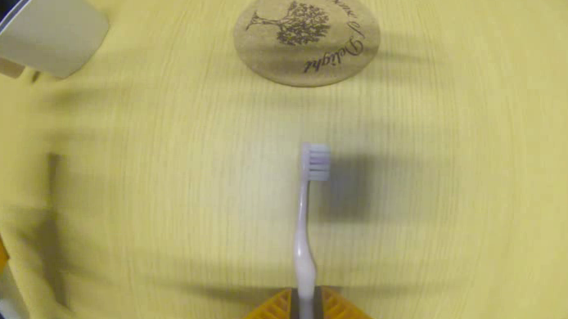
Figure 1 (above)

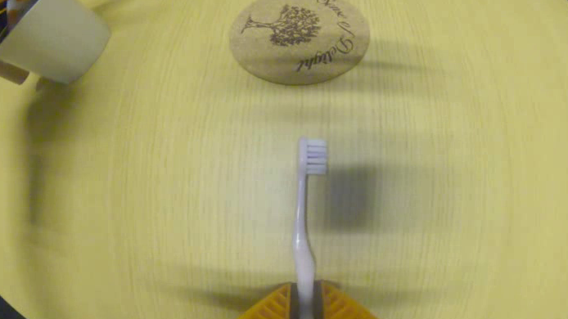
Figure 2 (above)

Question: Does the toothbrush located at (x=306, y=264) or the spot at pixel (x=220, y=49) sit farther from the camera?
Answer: The more distant is the spot at pixel (x=220, y=49).

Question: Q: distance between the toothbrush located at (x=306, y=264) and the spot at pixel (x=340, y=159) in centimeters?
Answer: That's roughly 7 cm.

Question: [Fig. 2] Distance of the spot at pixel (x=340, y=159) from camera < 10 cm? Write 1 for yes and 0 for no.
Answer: 0

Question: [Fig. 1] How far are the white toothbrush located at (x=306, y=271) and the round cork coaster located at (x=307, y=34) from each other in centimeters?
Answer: Best guess: 16 cm.

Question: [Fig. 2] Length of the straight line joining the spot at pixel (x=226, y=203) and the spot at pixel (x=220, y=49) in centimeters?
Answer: Estimated: 12 cm.

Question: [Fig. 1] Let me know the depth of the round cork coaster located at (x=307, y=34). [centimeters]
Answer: Close to 15 cm.

